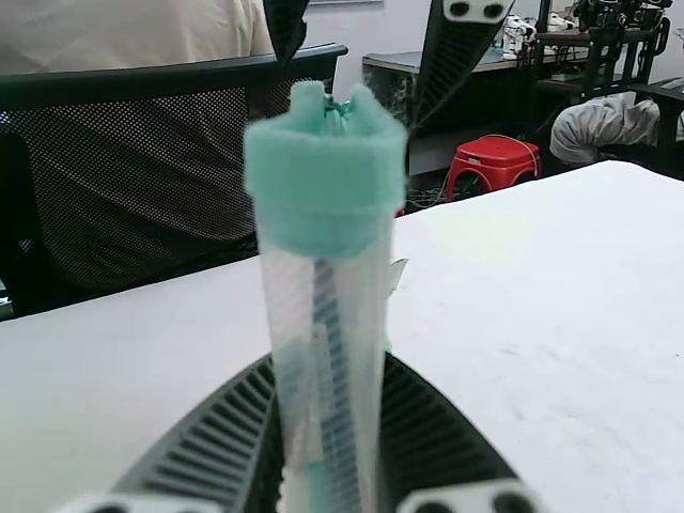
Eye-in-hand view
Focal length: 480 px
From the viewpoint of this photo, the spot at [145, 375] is 0.34 m away.
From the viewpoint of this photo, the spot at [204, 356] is 0.35 m away.
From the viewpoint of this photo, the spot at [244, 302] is 0.40 m away.
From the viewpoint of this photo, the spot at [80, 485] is 0.27 m away.
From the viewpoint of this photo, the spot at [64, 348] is 0.38 m away.
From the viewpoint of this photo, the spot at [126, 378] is 0.34 m away.
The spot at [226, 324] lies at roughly 0.38 m from the camera.
